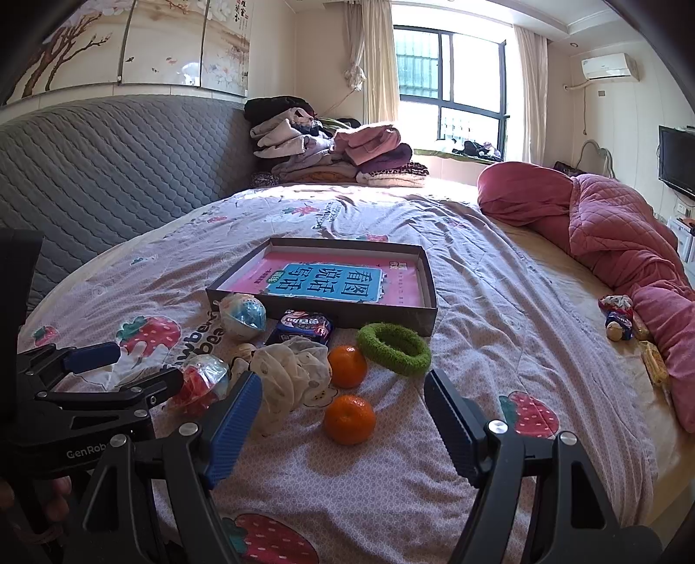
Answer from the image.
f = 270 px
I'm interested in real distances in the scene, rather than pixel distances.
**Please determine how far apart point x=374, y=261 and point x=518, y=298 are. Use a full sentence.**
Point x=518, y=298 lies at a distance from point x=374, y=261 of about 26.2 cm.

**So how far is point x=487, y=185 from point x=205, y=400? Use a full sentence.**
The distance from point x=487, y=185 to point x=205, y=400 is 105.6 cm.

**In this picture, how far from the camera is point x=518, y=298? Use a full sentence.**
The range from the camera to point x=518, y=298 is 36.5 cm.

**Are the camera and point x=374, y=261 separated by more than 29 cm? Yes or no?**
yes

**How far is it from point x=313, y=389 over to point x=198, y=286? Use a full sentence.**
The real-world distance between point x=313, y=389 and point x=198, y=286 is approximately 32.7 cm.

**Which is further into the scene, point x=205, y=400 or point x=487, y=185? Use a full sentence.**
As for point x=205, y=400 and point x=487, y=185, the farther away is point x=487, y=185.

**Does the gap between the lens and point x=313, y=389 exceed 40 cm? Yes or no?**
no

